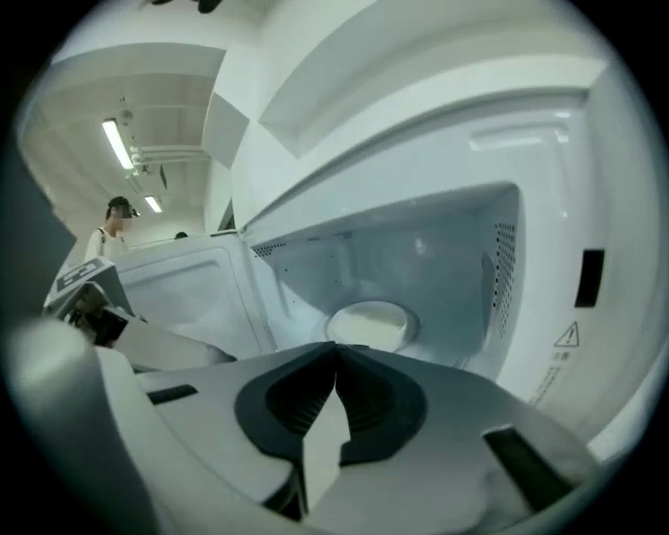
which one is more distant pixel x=470, y=284 or pixel x=400, y=224
Pixel x=400, y=224

Is pixel x=264, y=293 or pixel x=262, y=177 the nearer one?
Pixel x=264, y=293

So which is further, pixel x=333, y=219 or pixel x=330, y=318?
Pixel x=330, y=318

